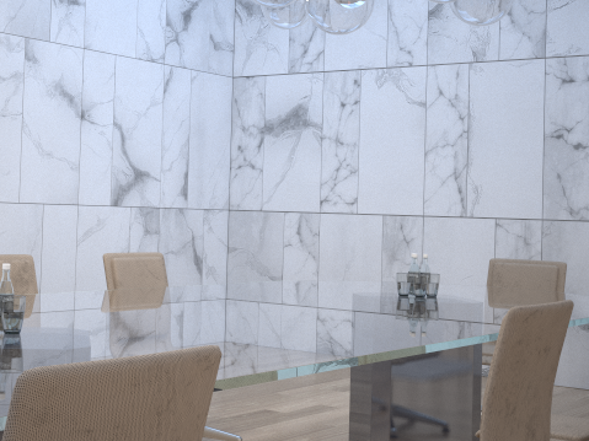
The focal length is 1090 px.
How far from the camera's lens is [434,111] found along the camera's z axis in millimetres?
9063

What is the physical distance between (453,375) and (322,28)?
1.99m

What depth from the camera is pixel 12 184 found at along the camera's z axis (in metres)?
7.95

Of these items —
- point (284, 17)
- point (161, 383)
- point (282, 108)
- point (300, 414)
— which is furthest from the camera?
point (282, 108)

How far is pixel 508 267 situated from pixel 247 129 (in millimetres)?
3733

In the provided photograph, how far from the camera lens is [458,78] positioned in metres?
8.95

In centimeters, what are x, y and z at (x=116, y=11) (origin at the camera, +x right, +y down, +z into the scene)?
(-147, -172, 883)

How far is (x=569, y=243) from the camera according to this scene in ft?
27.7

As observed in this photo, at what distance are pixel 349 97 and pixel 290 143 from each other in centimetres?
71

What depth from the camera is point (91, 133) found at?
8632 mm

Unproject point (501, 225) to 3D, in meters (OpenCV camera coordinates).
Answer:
(1.61, 0.03, 8.75)

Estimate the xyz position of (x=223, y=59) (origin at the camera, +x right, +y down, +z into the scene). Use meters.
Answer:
(-0.66, -1.50, 10.06)

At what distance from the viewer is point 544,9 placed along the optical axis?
28.1ft

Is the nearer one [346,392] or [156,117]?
[346,392]

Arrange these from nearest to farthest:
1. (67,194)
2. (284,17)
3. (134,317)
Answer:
1. (134,317)
2. (284,17)
3. (67,194)

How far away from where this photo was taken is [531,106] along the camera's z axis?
861 cm

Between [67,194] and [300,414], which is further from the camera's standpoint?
[67,194]

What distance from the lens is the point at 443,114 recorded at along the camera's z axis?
29.6 ft

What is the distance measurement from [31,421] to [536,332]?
199cm

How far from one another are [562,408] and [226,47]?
15.0 feet

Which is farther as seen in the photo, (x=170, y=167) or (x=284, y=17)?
(x=170, y=167)

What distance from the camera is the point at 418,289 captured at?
5.58 metres

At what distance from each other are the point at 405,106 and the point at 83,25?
2761 mm
